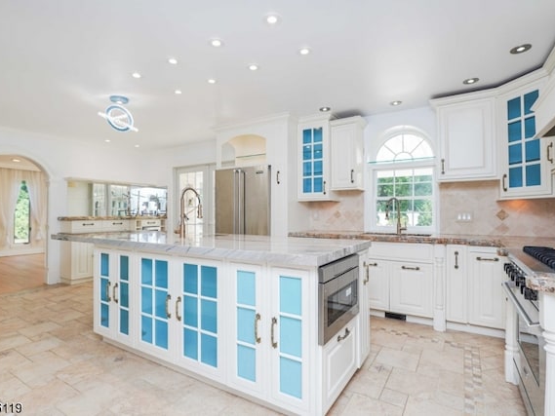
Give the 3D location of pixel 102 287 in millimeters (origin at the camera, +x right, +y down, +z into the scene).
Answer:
(-1544, 709, 2745)

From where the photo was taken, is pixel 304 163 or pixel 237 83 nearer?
pixel 237 83

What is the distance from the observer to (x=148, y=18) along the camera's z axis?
2.05 metres

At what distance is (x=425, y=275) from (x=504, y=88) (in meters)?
2.00

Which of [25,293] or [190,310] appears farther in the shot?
[25,293]

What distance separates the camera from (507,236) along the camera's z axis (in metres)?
3.19

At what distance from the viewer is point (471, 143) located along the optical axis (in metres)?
3.19

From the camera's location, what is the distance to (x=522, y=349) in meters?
1.71

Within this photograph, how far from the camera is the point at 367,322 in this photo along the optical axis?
7.76 ft

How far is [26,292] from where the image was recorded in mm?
4572

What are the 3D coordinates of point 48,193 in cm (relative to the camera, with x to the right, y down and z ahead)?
(-380, -24, 516)

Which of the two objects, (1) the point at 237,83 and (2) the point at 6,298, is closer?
(1) the point at 237,83

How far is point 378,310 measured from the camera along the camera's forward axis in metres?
3.45

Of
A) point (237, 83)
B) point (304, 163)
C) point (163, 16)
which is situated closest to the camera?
point (163, 16)

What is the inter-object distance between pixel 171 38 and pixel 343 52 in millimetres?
1342

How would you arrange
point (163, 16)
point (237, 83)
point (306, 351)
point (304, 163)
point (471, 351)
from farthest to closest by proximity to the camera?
point (304, 163) → point (237, 83) → point (471, 351) → point (163, 16) → point (306, 351)

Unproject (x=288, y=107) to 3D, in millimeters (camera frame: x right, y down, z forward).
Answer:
(136, -1249, 3811)

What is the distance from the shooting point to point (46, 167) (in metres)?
5.11

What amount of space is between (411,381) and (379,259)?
138cm

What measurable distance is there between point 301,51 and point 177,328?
2321 millimetres

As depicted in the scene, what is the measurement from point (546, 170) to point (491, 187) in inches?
28.3

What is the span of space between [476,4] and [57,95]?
3953mm

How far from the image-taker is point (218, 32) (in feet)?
7.28
